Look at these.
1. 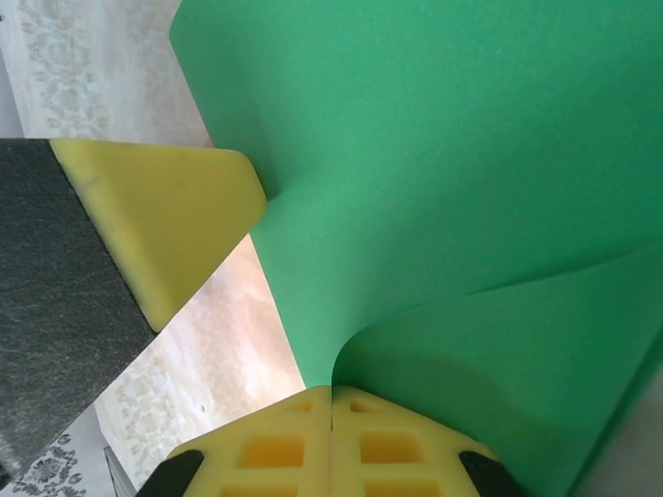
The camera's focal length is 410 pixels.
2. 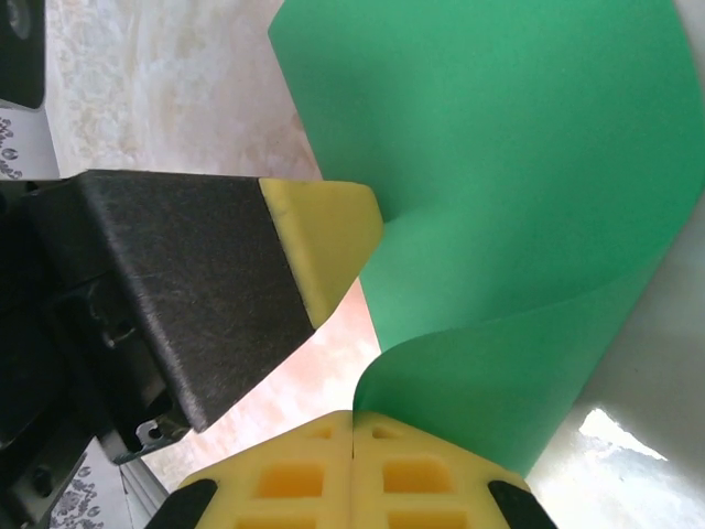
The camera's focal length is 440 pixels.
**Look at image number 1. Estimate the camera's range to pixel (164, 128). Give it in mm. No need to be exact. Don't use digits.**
one hundred forty-four millimetres

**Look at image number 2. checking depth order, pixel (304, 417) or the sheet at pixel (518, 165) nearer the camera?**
the sheet at pixel (518, 165)

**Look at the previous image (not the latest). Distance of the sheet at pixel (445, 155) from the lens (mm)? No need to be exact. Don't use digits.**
sixty-three millimetres

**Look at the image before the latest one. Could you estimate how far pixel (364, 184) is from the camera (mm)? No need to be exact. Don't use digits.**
seventy-seven millimetres

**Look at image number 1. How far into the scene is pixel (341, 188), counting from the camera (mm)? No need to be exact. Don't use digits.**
eighty-two millimetres

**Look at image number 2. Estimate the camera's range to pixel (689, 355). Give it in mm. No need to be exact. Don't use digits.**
seventy-seven millimetres

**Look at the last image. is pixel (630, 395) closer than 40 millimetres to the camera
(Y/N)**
N

